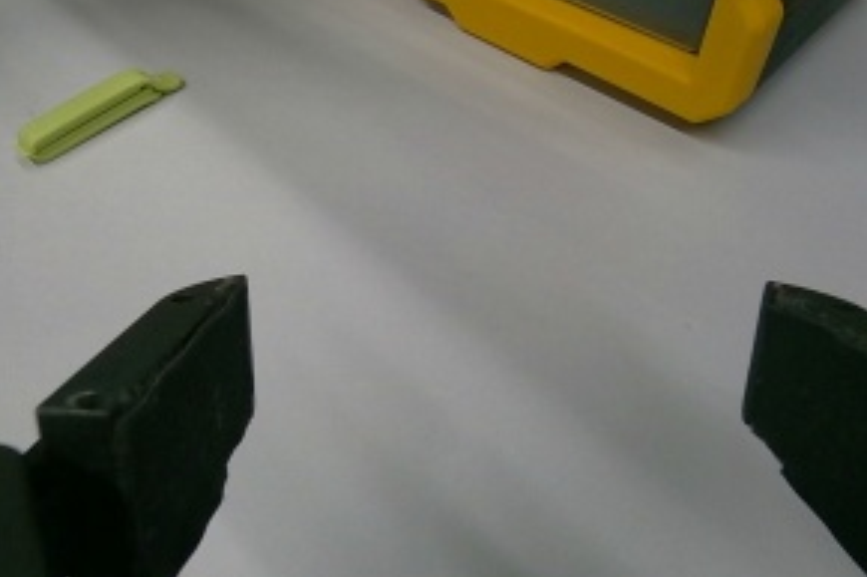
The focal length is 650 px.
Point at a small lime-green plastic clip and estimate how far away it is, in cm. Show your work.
Position in the image: (100, 106)
Opposite edges: (21, 151), (162, 73)
Apparent size = sqrt((162 - 21)**2 + (151 - 73)**2) = 161 px
Physical size ~ 6.3 cm
Distance from the camera = focal length * physical size / apparent size = 650 * 6.3 / 161 = 25.4 cm
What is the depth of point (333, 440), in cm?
17.2
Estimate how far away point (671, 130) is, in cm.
24.3
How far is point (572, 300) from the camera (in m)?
0.197
